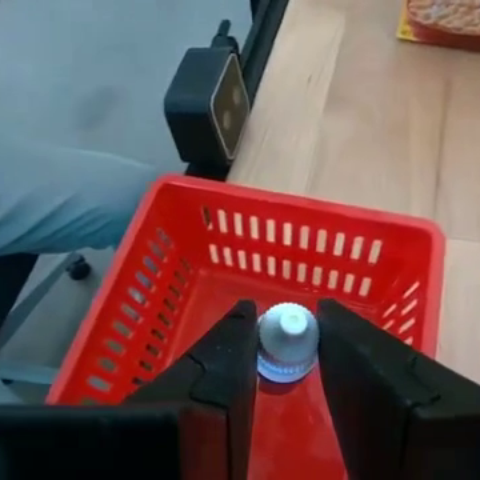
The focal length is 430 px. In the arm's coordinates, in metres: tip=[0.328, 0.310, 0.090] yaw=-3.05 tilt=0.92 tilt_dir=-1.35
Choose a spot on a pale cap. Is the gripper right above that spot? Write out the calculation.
Pale cap: pixel (284, 338)
Where the gripper would land: (286, 316)
Offset right in the image ≈ 0.000 m
Offset up in the image ≈ -0.008 m
Image right, in the arm's axes = (cos(yaw), sin(yaw)) = (cos(-3.05), sin(-3.05)) = (-0.996, -0.091)
Image up, in the arm's axes = (-sin(yaw), cos(yaw)) = (0.091, -0.996)
Move = offset right * image right + offset up * image up = 0.000 * (-0.996, -0.091) + (-0.008) * (0.091, -0.996) = (-0.001, 0.008) m
New position = tip + move = (0.328, 0.310) + (-0.001, 0.008) = (0.327, 0.318) m
Distance to move = sqrt((-0.001)^2 + 0.008^2) = 0.008 m
Lined up (within 0.02 m)? 0.008 < 0.02, so yes
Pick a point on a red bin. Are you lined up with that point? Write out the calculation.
Red bin: pixel (214, 240)
Where the gripper would land: (286, 316)
Offset right in the image ≈ -0.035 m
Offset up in the image ≈ 0.061 m
Image right, in the arm's axes = (cos(yaw), sin(yaw)) = (cos(-3.05), sin(-3.05)) = (-0.996, -0.091)
Image up, in the arm's axes = (-sin(yaw), cos(yaw)) = (0.091, -0.996)
Move = offset right * image right + offset up * image up = -0.035 * (-0.996, -0.091) + 0.061 * (0.091, -0.996) = (0.040, -0.058) m
New position = tip + move = (0.328, 0.310) + (0.040, -0.058) = (0.368, 0.252) m
Distance to move = sqrt(0.040^2 + (-0.058)^2) = 0.070 m
Lined up (within 0.02 m)? 0.070 >= 0.02, so no
